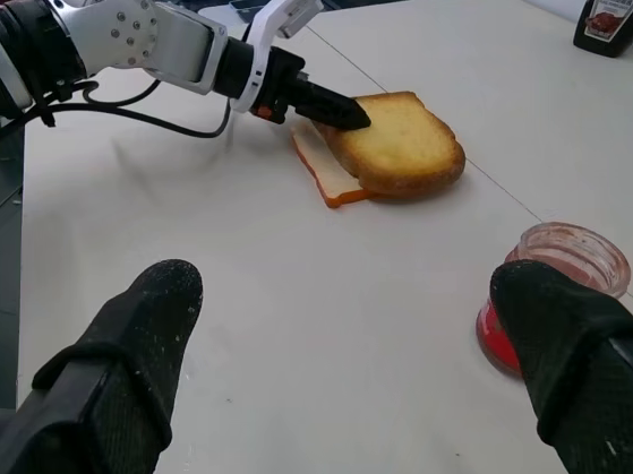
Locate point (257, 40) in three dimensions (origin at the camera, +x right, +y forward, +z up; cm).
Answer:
(-5.0, 38.0, 16.8)

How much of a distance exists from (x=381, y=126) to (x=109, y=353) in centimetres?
38.9

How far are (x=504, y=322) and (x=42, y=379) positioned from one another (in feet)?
0.289

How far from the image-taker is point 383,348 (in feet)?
0.919

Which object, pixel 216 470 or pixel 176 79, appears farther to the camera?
pixel 176 79

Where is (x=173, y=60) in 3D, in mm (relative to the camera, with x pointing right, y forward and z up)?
(-116, 358, 143)

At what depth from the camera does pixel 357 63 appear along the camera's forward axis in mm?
584

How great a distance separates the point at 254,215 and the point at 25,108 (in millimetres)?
181

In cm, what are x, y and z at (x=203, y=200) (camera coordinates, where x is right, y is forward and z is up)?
(-9.6, 37.6, 3.1)

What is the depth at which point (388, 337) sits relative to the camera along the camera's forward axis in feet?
0.940

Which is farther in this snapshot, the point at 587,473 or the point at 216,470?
the point at 216,470

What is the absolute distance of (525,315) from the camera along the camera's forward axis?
0.090 m

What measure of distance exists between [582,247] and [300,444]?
0.600 feet

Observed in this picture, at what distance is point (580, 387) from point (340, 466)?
185mm

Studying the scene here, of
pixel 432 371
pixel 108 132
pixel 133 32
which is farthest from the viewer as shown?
pixel 108 132

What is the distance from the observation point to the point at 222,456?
0.229 metres

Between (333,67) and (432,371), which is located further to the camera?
(333,67)

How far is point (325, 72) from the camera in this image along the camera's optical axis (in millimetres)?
562

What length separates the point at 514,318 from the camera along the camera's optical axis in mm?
94

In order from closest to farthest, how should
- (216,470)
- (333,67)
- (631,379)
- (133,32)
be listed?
(631,379)
(216,470)
(133,32)
(333,67)

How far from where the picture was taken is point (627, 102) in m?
0.527

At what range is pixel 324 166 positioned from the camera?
401mm

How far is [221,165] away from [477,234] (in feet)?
0.762
